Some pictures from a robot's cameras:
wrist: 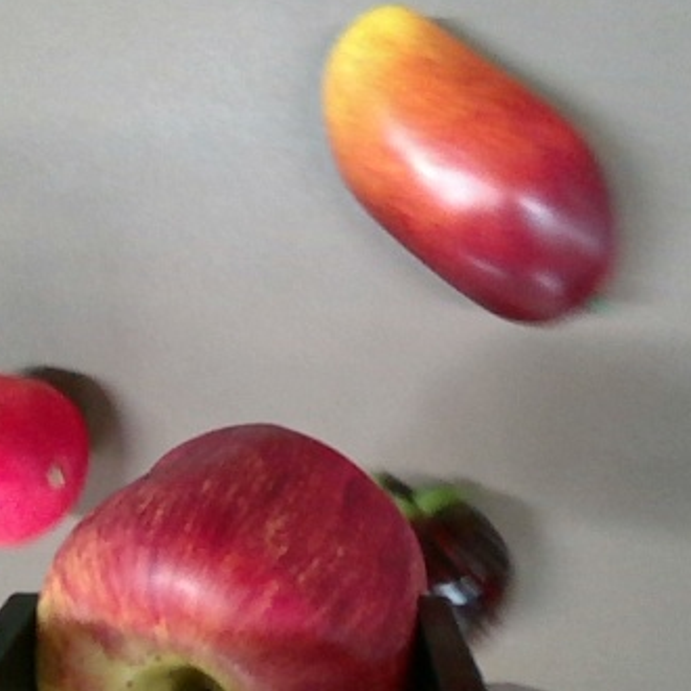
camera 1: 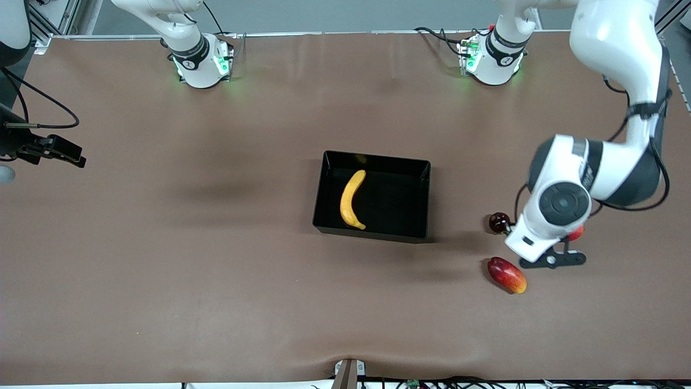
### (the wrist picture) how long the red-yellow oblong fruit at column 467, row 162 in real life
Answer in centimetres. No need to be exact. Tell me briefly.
I'd guess 12 cm.

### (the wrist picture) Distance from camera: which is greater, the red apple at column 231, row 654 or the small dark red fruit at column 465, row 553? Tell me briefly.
Farther: the small dark red fruit

